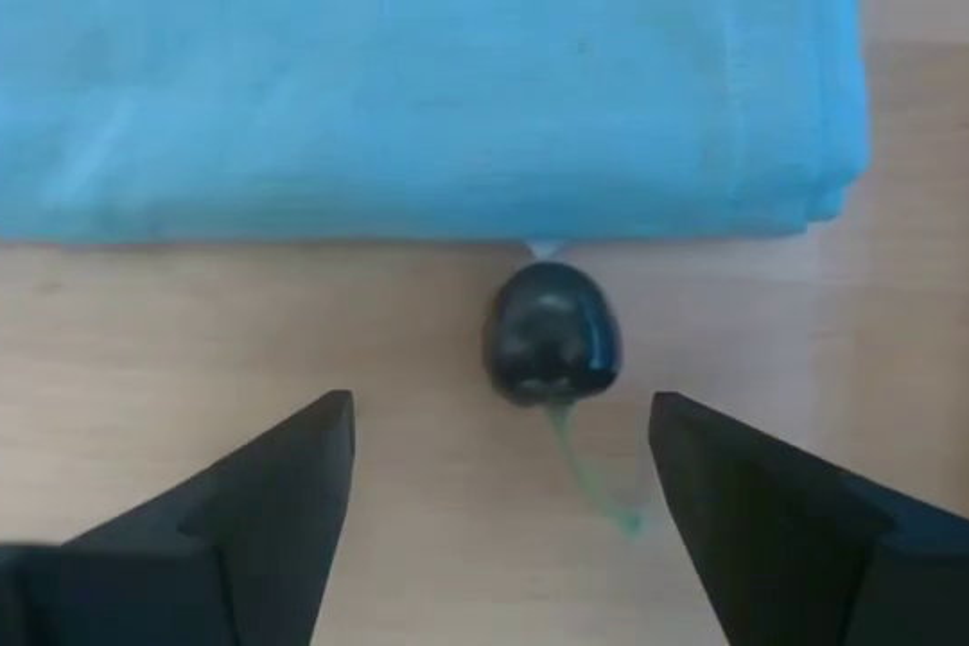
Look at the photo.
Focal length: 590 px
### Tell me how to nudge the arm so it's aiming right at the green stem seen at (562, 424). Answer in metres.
right by 0.010m; down by 0.006m

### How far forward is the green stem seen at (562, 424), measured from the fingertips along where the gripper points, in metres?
0.009m

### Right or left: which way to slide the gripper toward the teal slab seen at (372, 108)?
left

